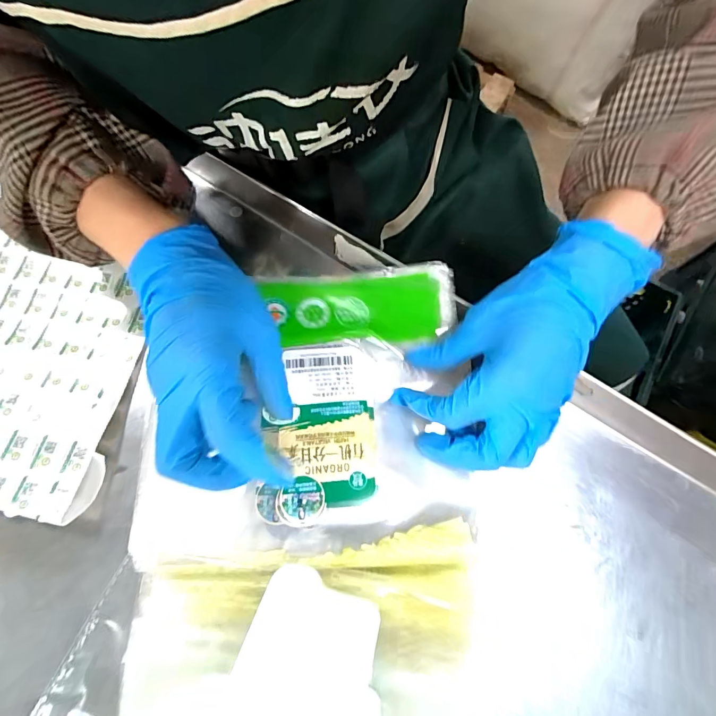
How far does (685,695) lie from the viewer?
246 mm

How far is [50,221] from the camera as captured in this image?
23.3cm

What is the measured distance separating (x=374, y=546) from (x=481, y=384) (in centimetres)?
11.6

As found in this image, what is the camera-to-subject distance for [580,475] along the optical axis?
291mm

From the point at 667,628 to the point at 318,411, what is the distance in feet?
0.87

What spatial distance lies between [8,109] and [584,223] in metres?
0.33

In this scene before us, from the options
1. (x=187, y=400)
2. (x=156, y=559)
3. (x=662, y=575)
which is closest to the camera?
(x=187, y=400)

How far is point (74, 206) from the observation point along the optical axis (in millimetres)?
231

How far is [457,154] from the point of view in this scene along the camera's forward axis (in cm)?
39.6

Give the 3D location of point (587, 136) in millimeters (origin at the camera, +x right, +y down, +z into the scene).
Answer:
(145, -140, 251)

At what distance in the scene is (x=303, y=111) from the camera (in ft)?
0.72

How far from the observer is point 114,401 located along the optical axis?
28.4cm

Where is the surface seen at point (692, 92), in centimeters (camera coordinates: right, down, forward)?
(18.0, -14.3, 21.4)

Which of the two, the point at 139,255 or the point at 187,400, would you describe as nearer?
the point at 187,400

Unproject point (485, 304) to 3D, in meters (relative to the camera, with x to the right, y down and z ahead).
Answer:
(0.081, -0.034, 0.252)

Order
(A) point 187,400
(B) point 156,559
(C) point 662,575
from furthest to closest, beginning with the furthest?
1. (C) point 662,575
2. (B) point 156,559
3. (A) point 187,400

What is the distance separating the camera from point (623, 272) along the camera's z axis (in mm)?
228

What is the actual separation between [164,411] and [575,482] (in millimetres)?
278

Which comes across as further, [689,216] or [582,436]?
[582,436]

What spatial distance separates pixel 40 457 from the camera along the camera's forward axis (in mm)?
265

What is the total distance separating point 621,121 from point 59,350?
40.8 cm

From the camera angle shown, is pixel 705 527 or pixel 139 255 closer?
pixel 139 255
